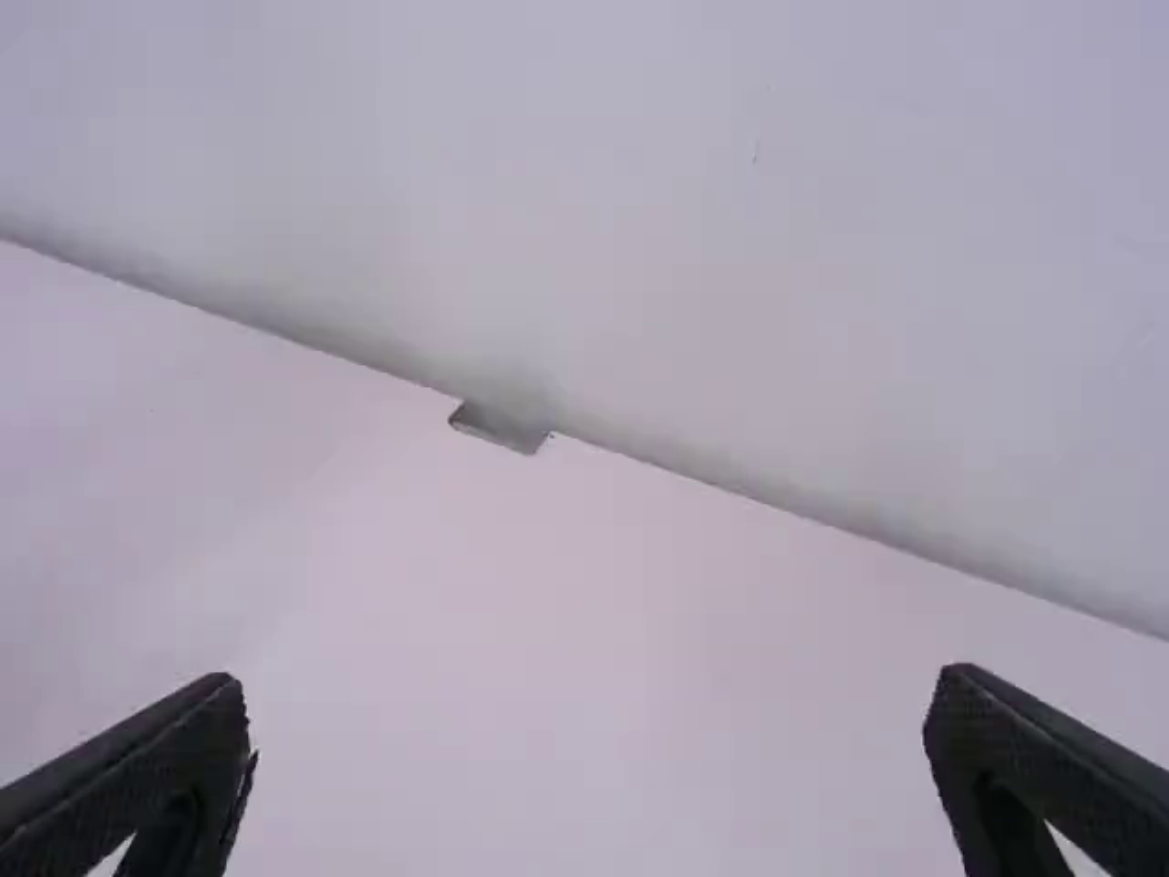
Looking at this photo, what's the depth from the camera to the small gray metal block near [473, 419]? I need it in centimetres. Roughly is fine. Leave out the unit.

50

